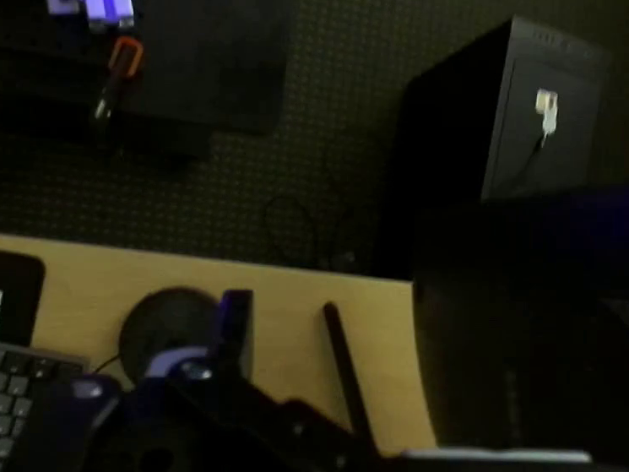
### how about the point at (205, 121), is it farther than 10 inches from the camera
yep

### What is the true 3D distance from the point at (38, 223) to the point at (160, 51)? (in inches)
31.6

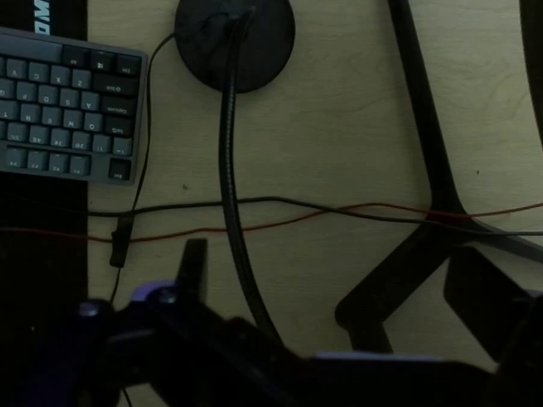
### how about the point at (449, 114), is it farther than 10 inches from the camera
yep

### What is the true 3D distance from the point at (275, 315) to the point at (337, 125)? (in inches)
9.7

